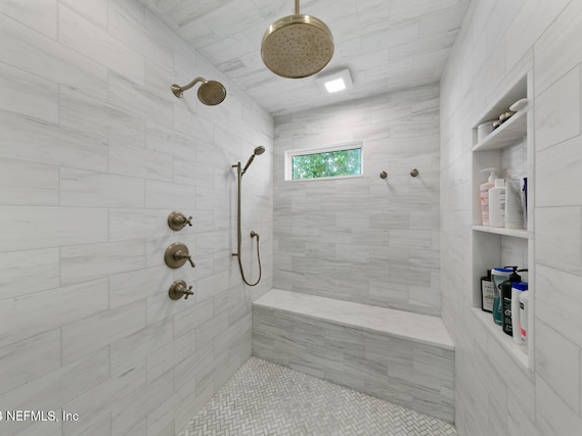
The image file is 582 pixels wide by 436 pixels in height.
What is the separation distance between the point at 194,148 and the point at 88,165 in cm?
59

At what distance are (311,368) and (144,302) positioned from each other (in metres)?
1.34

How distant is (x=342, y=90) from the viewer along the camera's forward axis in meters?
1.81

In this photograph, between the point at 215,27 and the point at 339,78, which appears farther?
the point at 339,78

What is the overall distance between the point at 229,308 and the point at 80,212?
115 cm

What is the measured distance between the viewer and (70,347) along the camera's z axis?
86cm

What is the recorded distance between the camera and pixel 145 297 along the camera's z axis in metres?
1.13

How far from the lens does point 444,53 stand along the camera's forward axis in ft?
4.77

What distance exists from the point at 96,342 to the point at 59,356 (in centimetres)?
11

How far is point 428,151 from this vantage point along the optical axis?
1780mm

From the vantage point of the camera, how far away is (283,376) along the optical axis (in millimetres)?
1757

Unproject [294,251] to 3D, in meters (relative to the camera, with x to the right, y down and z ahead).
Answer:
(0.03, 0.34, 2.25)

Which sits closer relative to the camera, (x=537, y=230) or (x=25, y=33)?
(x=537, y=230)

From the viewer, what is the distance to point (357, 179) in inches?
79.0

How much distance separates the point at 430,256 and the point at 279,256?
1.34 m

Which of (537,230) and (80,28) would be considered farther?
(80,28)

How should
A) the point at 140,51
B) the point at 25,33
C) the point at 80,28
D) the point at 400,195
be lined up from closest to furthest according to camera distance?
1. the point at 25,33
2. the point at 80,28
3. the point at 140,51
4. the point at 400,195

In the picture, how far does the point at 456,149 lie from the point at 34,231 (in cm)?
204

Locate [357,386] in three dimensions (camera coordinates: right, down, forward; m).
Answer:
(0.48, 1.22, 1.61)

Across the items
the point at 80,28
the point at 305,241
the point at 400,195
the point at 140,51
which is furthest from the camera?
the point at 305,241

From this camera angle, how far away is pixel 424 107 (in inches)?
70.3

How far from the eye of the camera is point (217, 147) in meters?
1.60

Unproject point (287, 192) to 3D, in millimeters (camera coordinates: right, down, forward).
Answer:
(-29, -260, 2258)
